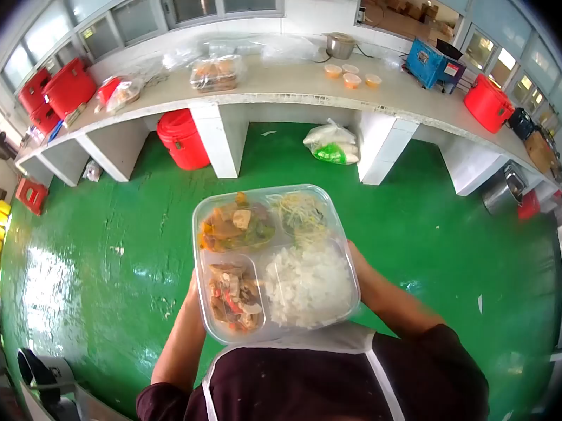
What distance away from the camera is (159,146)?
1871 millimetres

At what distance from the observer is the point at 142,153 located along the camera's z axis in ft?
6.05

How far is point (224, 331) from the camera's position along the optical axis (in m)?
0.28

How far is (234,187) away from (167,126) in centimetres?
69.9

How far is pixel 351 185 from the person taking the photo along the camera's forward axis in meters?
1.70

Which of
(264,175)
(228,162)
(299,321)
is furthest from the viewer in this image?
(264,175)

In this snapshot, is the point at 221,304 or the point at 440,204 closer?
the point at 221,304

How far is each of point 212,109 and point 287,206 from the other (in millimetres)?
906

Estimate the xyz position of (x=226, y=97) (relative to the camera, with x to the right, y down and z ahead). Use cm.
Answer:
(-27.2, -57.4, 95.7)

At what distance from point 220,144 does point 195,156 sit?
1.006 ft

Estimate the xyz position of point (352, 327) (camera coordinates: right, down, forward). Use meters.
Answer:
(0.105, 0.170, 0.270)

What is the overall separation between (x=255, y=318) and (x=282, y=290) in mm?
58

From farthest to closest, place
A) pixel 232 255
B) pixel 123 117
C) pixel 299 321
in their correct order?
pixel 123 117
pixel 232 255
pixel 299 321

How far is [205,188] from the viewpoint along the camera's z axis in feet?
5.33

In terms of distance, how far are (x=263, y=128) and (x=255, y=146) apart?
231 millimetres

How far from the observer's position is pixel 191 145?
1360 millimetres

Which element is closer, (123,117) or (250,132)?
(123,117)

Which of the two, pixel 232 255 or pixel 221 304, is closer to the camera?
pixel 221 304

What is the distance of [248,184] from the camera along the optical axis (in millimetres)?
1589

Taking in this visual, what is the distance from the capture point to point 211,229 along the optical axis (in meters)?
0.32

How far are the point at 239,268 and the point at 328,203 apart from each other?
18.1 centimetres

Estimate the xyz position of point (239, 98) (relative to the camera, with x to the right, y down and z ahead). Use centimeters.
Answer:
(-20.4, -56.4, 96.2)

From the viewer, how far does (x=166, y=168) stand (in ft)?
5.61
